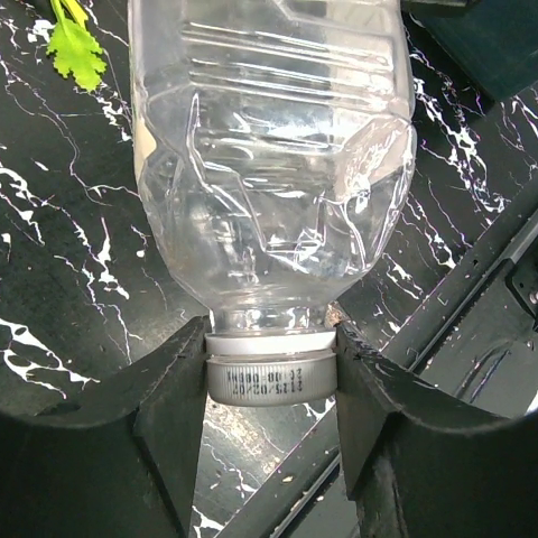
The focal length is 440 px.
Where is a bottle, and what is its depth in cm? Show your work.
Location: (272, 105)
Edge pixels: (143, 205), (406, 194)
Size in the image = sqrt((406 - 143)^2 + (205 - 194)^2) = 263 px
Physical size ≈ 7.3 cm
Depth = focal length * physical size / size in the image = 440 * 7.3 / 263 = 12.2 cm
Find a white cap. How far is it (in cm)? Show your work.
Location: (286, 369)
Edge pixels: (207, 371), (335, 367)
Size in the image = sqrt((335 - 207)^2 + (371 - 367)^2) = 128 px
Physical size ≈ 3.6 cm
Depth = focal length * physical size / size in the image = 440 * 3.6 / 128 = 12.4 cm
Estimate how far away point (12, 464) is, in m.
0.044
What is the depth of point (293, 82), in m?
0.112
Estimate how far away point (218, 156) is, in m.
0.112
